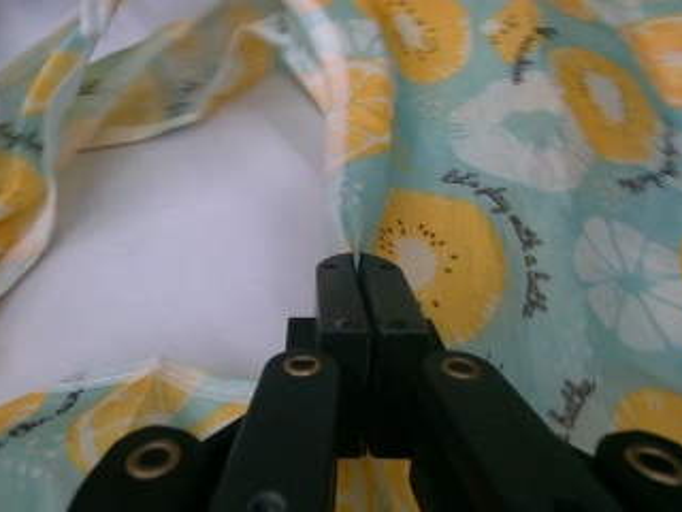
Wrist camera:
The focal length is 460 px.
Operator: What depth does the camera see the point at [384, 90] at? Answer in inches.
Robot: 6.3 inches
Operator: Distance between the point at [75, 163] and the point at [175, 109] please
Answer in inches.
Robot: 1.8 inches
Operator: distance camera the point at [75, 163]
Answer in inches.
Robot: 6.8 inches
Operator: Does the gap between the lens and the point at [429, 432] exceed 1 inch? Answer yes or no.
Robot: yes
